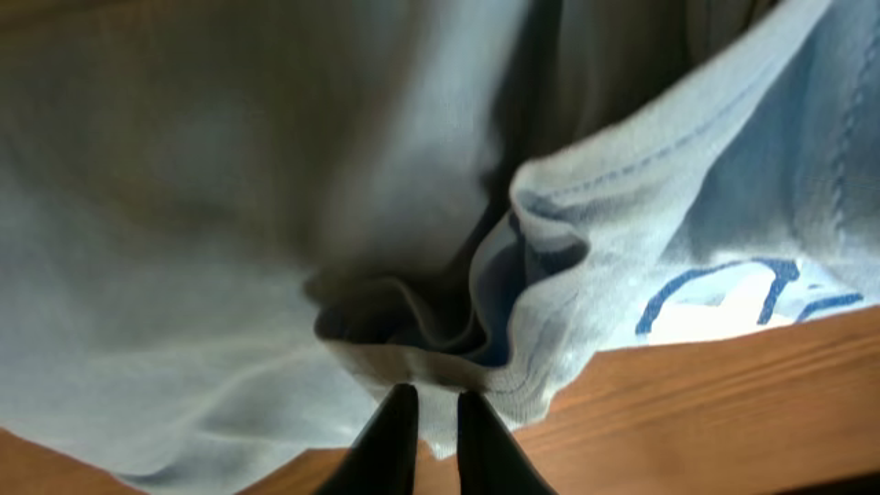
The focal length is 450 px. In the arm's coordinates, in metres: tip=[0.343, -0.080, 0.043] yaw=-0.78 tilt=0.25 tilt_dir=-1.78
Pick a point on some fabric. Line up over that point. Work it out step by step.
Fabric: pixel (352, 197)
Spot straight below the gripper: (431, 367)
Error right in the image ≈ -0.014 m
Error up in the image ≈ 0.035 m
Image right, in the arm's axes = (cos(yaw), sin(yaw)) = (cos(-0.78), sin(-0.78)) = (0.711, -0.703)
Image up, in the arm's axes = (-sin(yaw), cos(yaw)) = (0.703, 0.711)
Move = error right × image right + error up × image up = -0.014 × (0.711, -0.703) + 0.035 × (0.703, 0.711) = (0.015, 0.035) m
New position = tip + move = (0.343, -0.080) + (0.015, 0.035) = (0.358, -0.045) m
Length of the move = √(0.015² + 0.035²) = 0.038 m
Lined up before moving (within 0.02 m)? 0.038 ≥ 0.02, so no
